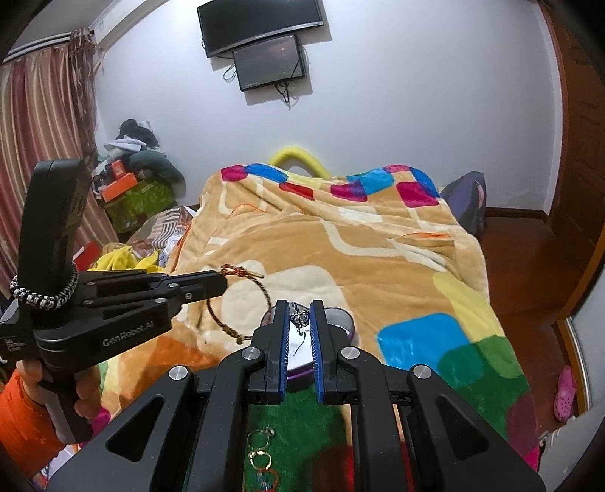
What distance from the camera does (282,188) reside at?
0.660m

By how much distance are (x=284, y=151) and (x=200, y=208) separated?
0.825m

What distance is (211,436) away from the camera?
40mm

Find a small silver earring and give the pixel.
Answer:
(300,319)

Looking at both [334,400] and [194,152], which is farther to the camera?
[194,152]

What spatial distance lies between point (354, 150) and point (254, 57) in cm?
82.3

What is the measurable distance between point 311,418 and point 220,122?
63.38 inches

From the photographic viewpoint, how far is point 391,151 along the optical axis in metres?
1.229

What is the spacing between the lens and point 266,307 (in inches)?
12.12

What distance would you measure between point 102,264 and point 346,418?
780 mm

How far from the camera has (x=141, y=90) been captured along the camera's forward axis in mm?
1203

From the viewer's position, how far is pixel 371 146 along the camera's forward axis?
1.242 meters

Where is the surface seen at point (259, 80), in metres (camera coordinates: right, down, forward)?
(-0.201, -0.965, 1.061)

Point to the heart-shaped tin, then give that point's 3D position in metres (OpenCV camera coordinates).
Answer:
[342,316], at (0.051, 0.070, 0.240)

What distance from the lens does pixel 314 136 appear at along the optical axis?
4.223ft

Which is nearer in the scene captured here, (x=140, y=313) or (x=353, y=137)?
(x=140, y=313)

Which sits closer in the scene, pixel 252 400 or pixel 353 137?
pixel 252 400

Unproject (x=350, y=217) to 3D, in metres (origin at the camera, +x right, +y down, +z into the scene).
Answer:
(0.142, -0.084, 0.582)

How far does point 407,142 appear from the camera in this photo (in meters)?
1.169
